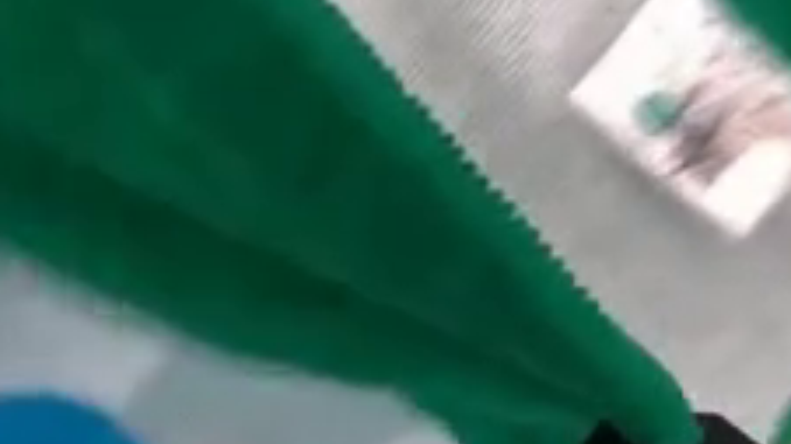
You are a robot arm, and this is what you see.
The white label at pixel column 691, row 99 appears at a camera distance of 22.3 centimetres.
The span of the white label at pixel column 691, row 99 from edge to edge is 4.5 centimetres.
